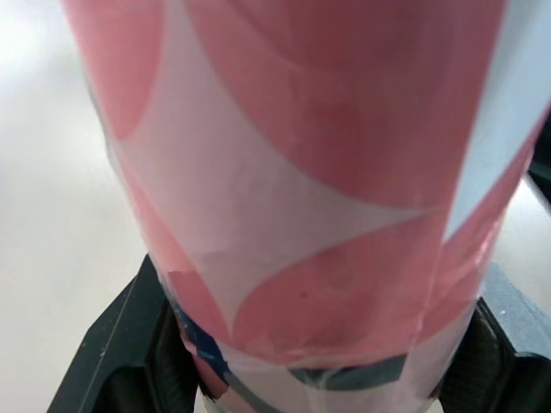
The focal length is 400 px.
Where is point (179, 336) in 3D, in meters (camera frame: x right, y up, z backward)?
(-0.016, -0.022, -0.068)

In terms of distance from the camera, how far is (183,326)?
6.6cm

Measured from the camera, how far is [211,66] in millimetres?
46

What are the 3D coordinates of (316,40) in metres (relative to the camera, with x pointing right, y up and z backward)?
(0.004, 0.018, -0.043)

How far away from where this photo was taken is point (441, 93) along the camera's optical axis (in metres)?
0.05

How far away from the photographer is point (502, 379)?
6.1 cm

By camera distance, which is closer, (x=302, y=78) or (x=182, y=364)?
(x=302, y=78)

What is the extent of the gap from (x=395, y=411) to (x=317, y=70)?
0.178 feet

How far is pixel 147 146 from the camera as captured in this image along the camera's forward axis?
5.5 cm

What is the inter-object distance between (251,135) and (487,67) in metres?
0.03

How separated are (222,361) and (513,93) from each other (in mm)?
55

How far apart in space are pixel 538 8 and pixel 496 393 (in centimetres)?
5.5

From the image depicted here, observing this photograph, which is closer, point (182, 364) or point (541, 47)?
point (541, 47)

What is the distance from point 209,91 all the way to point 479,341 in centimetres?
5.7

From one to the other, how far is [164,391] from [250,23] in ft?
0.18

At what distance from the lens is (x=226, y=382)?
0.06 m

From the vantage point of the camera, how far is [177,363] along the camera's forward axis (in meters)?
0.07

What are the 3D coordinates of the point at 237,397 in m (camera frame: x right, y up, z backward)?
(-0.006, -0.030, -0.064)

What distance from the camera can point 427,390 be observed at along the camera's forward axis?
67mm

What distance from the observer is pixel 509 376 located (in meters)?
0.06
